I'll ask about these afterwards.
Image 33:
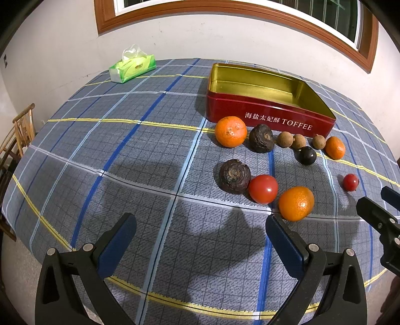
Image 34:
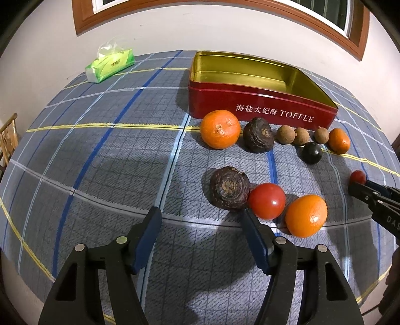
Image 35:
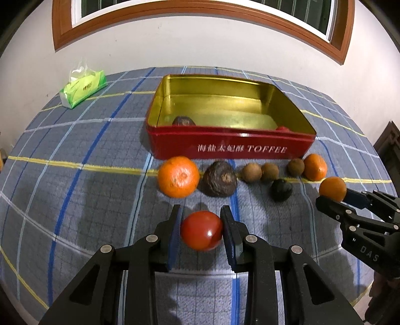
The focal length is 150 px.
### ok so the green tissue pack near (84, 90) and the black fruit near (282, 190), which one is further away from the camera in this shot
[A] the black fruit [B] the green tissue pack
B

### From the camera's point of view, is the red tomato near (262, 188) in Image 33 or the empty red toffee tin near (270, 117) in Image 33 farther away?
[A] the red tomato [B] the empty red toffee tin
B

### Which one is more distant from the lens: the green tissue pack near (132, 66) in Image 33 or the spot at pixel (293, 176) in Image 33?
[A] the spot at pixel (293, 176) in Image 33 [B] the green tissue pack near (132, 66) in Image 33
B

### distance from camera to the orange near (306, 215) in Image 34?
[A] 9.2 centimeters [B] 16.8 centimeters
A

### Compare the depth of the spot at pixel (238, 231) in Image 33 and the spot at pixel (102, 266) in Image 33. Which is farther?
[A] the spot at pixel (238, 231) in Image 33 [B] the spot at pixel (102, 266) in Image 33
A

